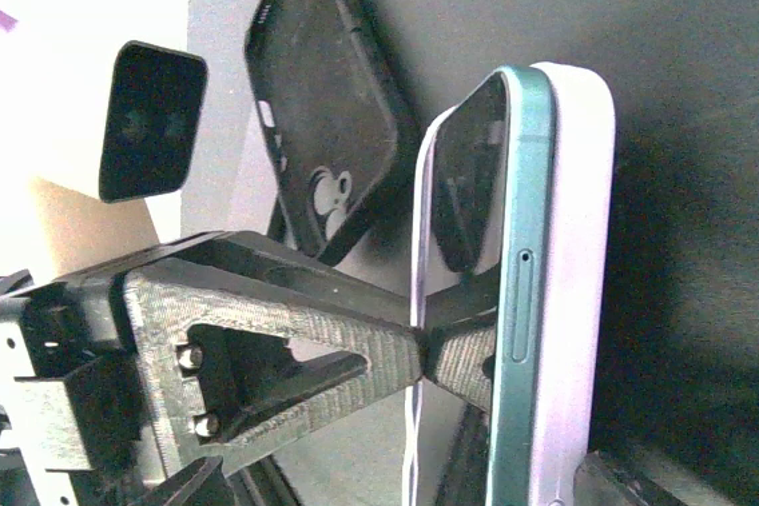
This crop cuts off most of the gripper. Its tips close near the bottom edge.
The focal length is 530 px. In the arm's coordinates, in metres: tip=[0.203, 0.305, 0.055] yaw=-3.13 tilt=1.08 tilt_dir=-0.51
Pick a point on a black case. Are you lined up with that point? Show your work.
Black case: pixel (336, 118)
Spot straight below the gripper: (470, 468)
Offset right in the picture ≈ -0.114 m
Offset up in the picture ≈ 0.108 m
Picture right, in the arm's axes = (cos(yaw), sin(yaw)) = (cos(-3.13), sin(-3.13)) = (-1.000, -0.012)
Picture up, in the arm's axes = (-sin(yaw), cos(yaw)) = (0.012, -1.000)
Move = offset right * picture right + offset up * picture up = -0.114 * (-1.000, -0.012) + 0.108 * (0.012, -1.000) = (0.115, -0.107) m
Goal = tip + move = (0.203, 0.305) + (0.115, -0.107) = (0.318, 0.198) m
Length of the move = sqrt(0.115^2 + (-0.107)^2) = 0.157 m
Lined up (within 0.02 m)? 0.157 >= 0.02, so no
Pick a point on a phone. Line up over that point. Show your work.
Phone: pixel (503, 202)
Spot straight below the gripper: (470, 468)
Offset right in the picture ≈ 0.012 m
Offset up in the picture ≈ 0.050 m
Picture right, in the arm's axes = (cos(yaw), sin(yaw)) = (cos(-3.13), sin(-3.13)) = (-1.000, -0.012)
Picture up, in the arm's axes = (-sin(yaw), cos(yaw)) = (0.012, -1.000)
Move = offset right * picture right + offset up * picture up = 0.012 * (-1.000, -0.012) + 0.050 * (0.012, -1.000) = (-0.011, -0.050) m
Goal = tip + move = (0.203, 0.305) + (-0.011, -0.050) = (0.192, 0.255) m
Length of the move = sqrt((-0.011)^2 + (-0.050)^2) = 0.051 m
Already lined up (within 0.02 m)? 0.051 >= 0.02, so no
